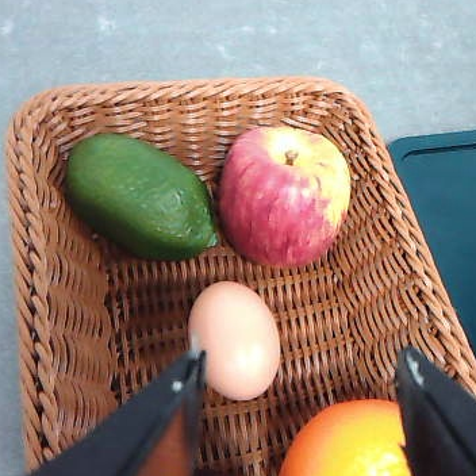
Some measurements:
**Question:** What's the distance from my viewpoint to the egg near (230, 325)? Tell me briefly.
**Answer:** Close to 29.1 cm.

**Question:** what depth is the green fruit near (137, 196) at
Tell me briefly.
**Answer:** 30.4 cm from the camera.

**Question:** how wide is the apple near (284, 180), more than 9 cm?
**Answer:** No

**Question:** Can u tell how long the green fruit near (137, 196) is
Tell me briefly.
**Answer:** Roughly 8.5 cm at its longest.

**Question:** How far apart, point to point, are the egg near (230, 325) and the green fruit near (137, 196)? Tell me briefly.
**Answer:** Looks like 7.9 cm.

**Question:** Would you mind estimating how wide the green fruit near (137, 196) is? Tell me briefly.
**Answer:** About 5.2 cm across.

